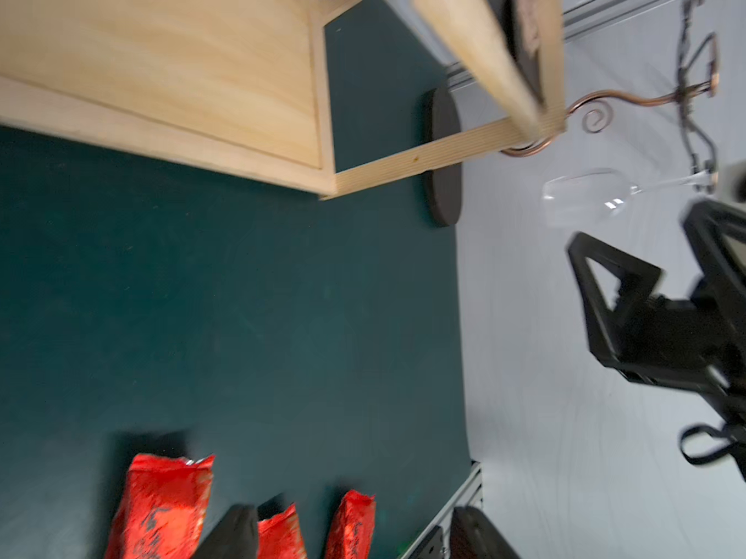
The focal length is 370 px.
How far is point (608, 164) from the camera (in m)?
0.584
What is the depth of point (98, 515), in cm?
22.3
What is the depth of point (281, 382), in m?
0.340
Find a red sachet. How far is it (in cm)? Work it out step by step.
Position in the image: (348, 541)
Endpoints: (326, 543), (369, 551)
Apparent span = √((369 - 326)² + (551 - 543)²) = 44 px
Real span ≈ 4.7 cm
Distance from the camera = focal length · real span / apparent span = 370 · 4.7 / 44 = 39.5 cm
